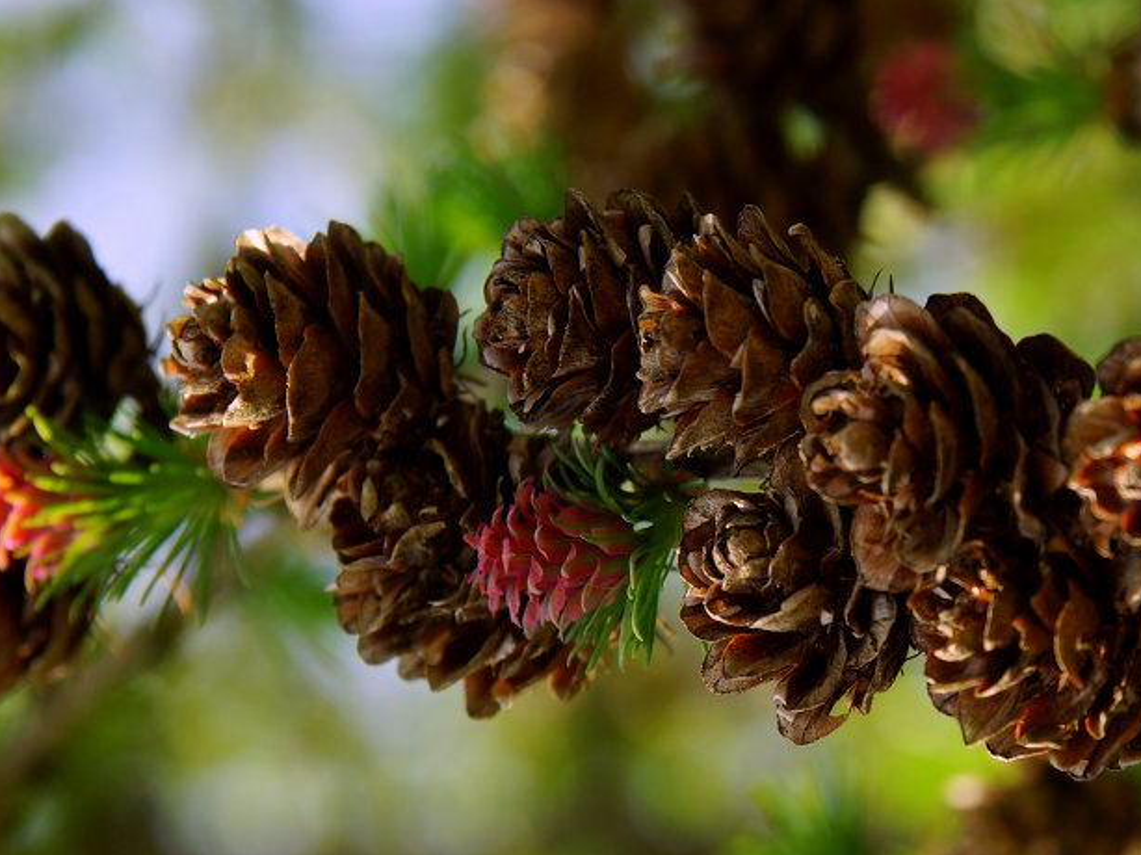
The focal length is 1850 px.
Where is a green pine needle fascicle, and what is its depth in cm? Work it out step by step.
Pixel: (647, 552)
Opposite edges: (610, 450), (638, 662)
Span in pixels = √((638 − 610)² + (662 − 450)²) = 214 px
Actual span ≈ 1.9 cm
Distance = focal length × actual span / span in pixels = 1850 × 1.9 / 214 = 16.4 cm
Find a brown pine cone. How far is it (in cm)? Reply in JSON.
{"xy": [1067, 653], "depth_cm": 14.7}
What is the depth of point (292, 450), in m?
0.160
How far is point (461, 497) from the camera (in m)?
0.164
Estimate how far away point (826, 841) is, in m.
0.241
